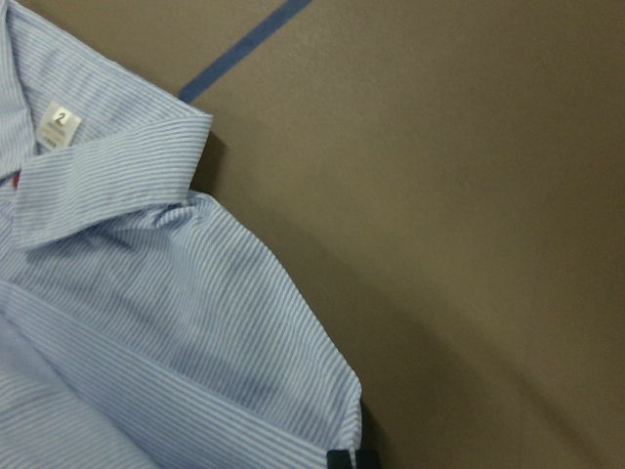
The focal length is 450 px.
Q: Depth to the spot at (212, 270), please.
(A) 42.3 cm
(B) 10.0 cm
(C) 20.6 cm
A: (C) 20.6 cm
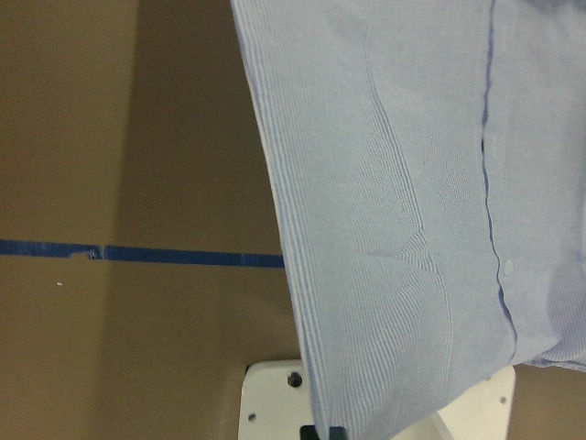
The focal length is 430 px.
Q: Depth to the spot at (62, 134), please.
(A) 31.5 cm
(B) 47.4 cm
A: (A) 31.5 cm
